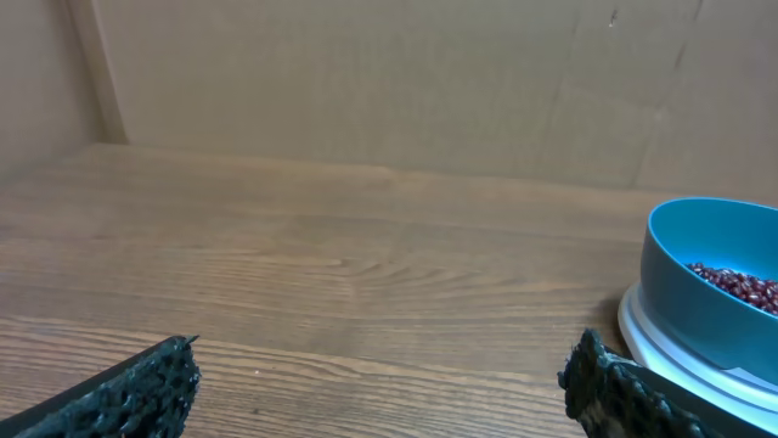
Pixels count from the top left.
### fingers to the blue bowl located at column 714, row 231 how far
37.0 centimeters.

### how much do i slide the jaws over and up or down so they're lined up on the scale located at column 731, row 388
Right: 22.1 centimeters / down: 13.7 centimeters.

### Distance from the jaw tips to the scale along the approach axis?
10.9 centimeters.

